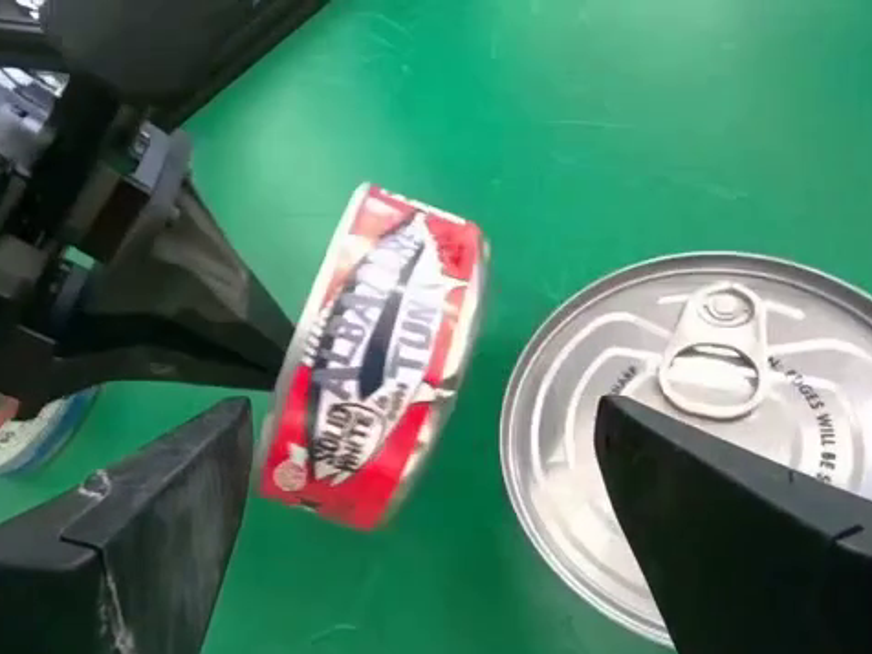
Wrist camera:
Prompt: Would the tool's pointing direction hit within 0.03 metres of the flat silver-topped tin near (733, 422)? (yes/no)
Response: no

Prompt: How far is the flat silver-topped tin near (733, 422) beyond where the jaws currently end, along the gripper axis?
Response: I'd say 0.014 metres.

